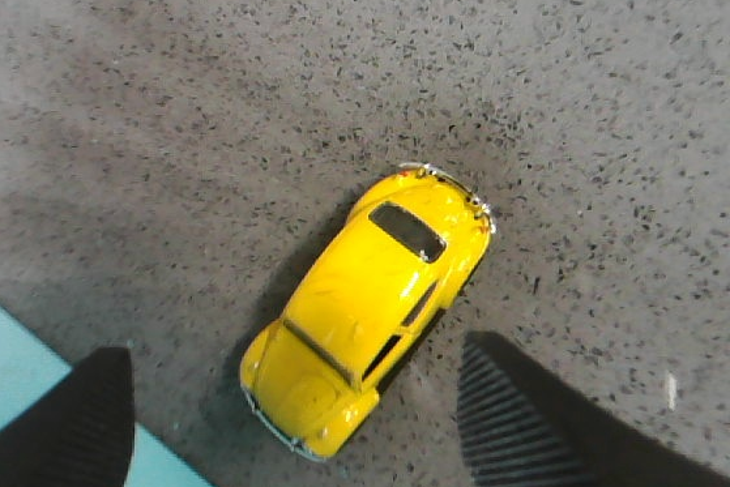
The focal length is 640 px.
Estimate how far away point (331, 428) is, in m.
0.21
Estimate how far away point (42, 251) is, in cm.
30.2
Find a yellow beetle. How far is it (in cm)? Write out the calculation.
Position in the image: (414, 236)
Opposite edges: (272, 430), (457, 182)
Apparent span = sqrt((457 - 272)**2 + (430 - 182)**2) = 309 px
Real span ~ 10.7 cm
Distance from the camera = focal length * real span / apparent span = 640 * 10.7 / 309 = 22.2 cm
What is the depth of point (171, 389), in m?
0.27
